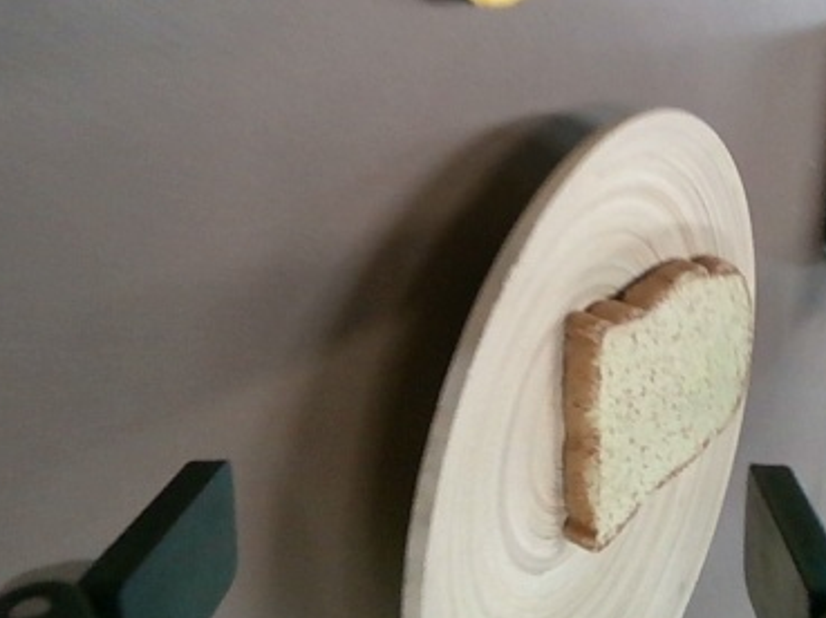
The fingertips would come level with the bread after a forward move of 22.0 cm.
Lining my fingers up with the bread takes a sideways move of 5.9 cm to the right.
